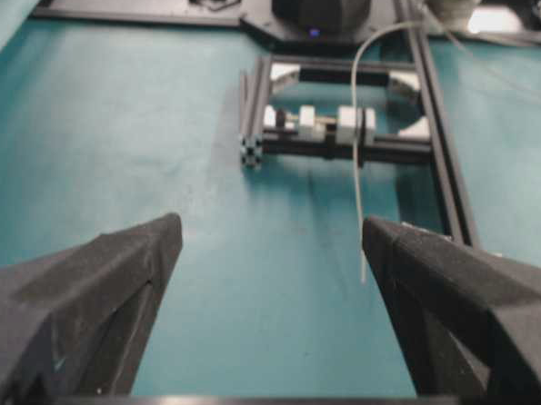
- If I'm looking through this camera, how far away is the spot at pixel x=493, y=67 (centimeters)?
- about 69 cm
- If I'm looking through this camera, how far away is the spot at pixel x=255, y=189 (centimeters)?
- about 51 cm
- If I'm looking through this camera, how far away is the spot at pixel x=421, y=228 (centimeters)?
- about 48 cm
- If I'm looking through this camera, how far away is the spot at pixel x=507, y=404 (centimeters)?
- about 9 cm
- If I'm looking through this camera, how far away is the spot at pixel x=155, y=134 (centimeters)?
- about 57 cm
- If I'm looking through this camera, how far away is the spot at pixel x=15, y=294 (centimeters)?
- about 9 cm
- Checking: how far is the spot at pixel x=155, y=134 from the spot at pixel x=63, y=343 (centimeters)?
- about 49 cm
